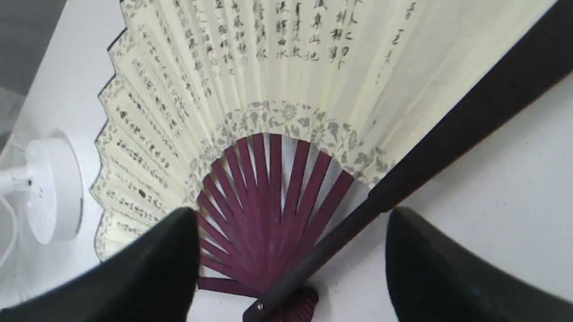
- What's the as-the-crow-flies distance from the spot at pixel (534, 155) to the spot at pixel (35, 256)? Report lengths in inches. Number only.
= 31.1
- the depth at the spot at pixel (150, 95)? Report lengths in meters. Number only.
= 0.383
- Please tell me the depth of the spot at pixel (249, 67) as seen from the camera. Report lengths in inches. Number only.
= 10.6
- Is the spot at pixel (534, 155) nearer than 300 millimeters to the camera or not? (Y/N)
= Y
